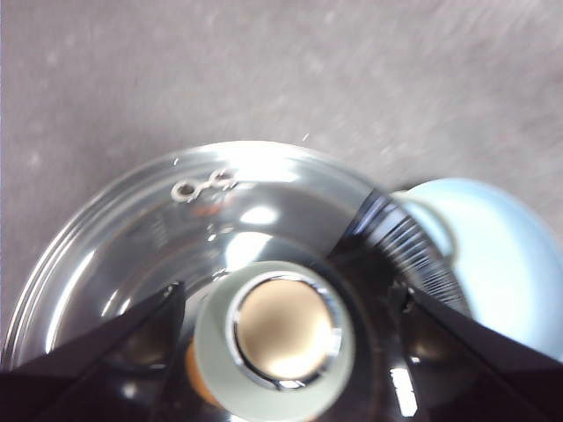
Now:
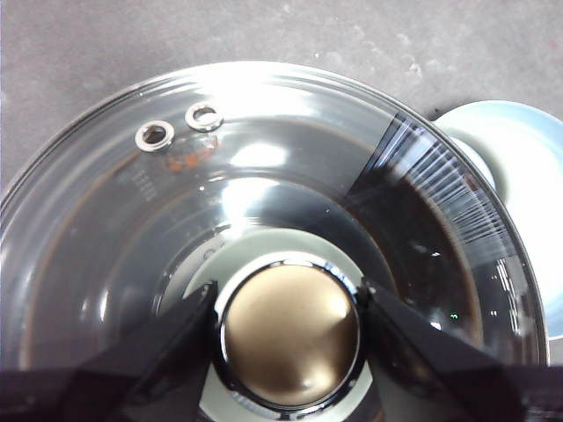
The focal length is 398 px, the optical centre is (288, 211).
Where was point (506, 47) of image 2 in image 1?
[463, 137]
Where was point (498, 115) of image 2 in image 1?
[457, 192]
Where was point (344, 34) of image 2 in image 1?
[328, 122]
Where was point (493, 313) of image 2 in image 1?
hidden
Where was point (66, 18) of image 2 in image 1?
[97, 98]
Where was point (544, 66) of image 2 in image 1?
[496, 153]
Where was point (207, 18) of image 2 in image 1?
[215, 104]
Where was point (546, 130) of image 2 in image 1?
[500, 206]
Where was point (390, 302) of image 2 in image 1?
on the gripper
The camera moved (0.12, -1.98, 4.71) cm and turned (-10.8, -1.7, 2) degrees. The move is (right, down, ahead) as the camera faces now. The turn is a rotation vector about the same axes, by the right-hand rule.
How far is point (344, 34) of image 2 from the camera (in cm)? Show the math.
Same point in image 1: (328, 122)
Lens distortion: small
Without the rotation = (328, 122) rotated by (10.8, 1.7, -2) degrees = (338, 37)
Disparity in x = 338 - 344 = -6 px, too small to triangulate
Estimated depth ≈ 38.8 cm
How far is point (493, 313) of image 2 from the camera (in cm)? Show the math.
Same point in image 1: hidden, so can't triangulate
Estimated depth ≈ 17.0 cm
